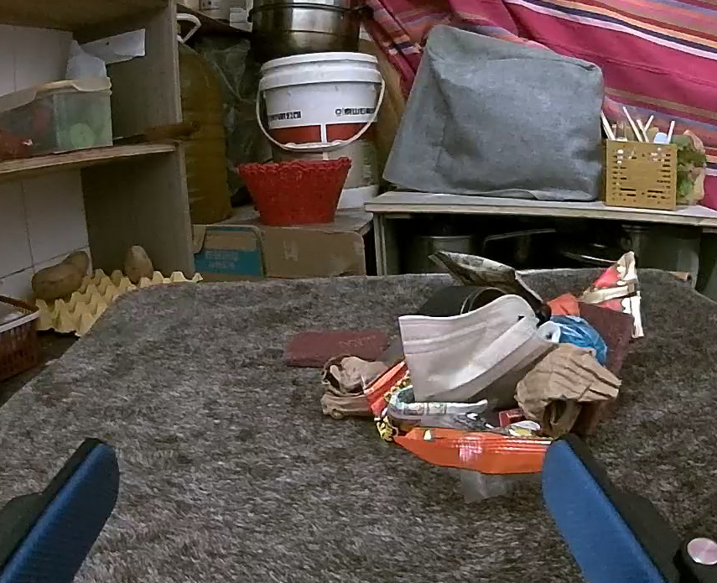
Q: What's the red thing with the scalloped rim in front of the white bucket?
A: It's a red woven-looking basket.
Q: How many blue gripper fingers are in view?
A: There are two blue gripper fingers.
Q: distance from camera to pixel [117, 205]? Give it in cm. Answer in JSON.
A: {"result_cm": 98.7}
Q: Is it the pale face mask near [465, 346] or the orange wrapper near [475, 446] that's farther from the camera? Answer in JSON.
A: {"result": "pale face mask"}
Q: Let me know the depth of the crumpled brown paper near [568, 388]. Give it in cm. Answer in JSON.
A: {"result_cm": 26.5}
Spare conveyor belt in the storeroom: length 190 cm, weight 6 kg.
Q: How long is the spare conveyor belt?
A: 190 cm
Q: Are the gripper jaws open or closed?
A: The gripper jaws are open.
